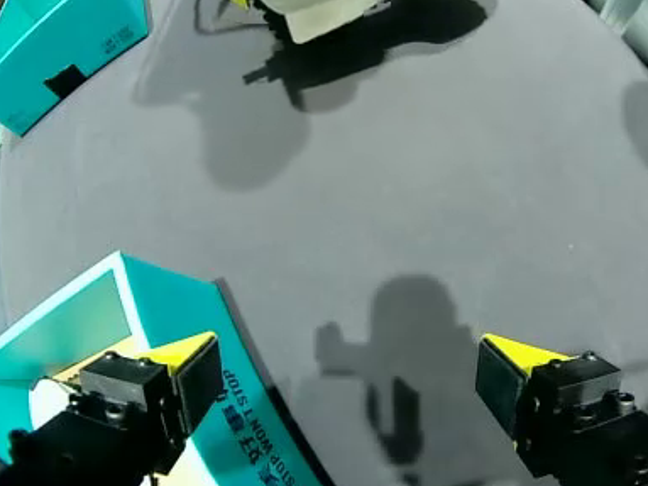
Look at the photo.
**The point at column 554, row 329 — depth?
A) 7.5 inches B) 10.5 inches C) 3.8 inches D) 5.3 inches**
B

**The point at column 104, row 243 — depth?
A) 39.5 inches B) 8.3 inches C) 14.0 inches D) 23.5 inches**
C

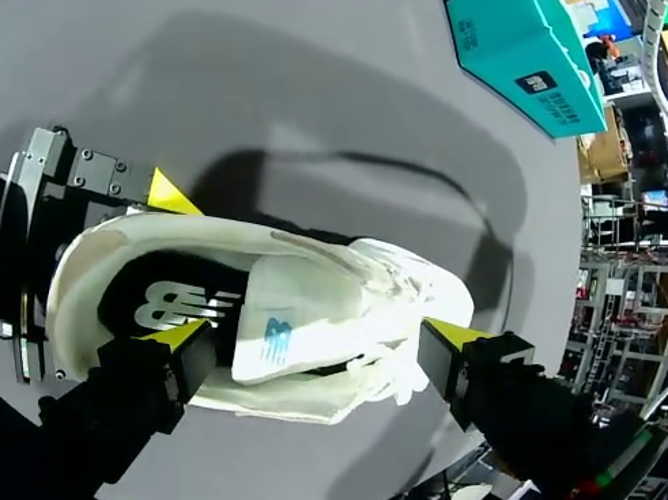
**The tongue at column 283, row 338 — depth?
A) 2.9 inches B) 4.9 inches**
B

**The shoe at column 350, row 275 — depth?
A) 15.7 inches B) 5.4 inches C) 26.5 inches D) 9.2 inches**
B

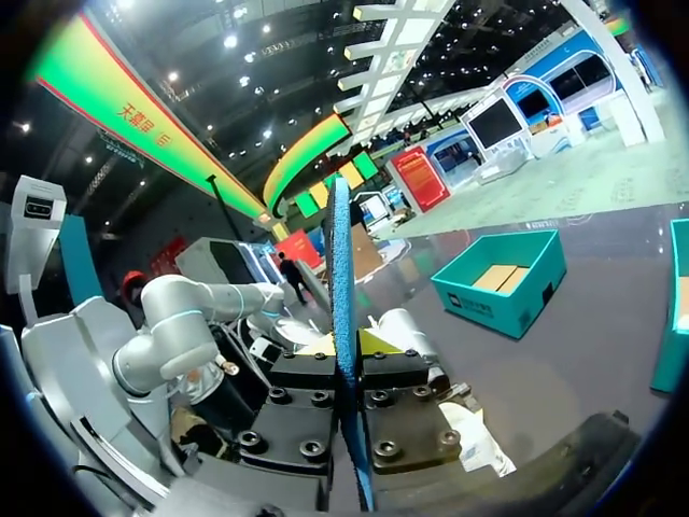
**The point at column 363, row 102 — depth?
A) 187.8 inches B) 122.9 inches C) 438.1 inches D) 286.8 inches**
D

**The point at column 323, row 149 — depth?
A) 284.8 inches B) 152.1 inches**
A

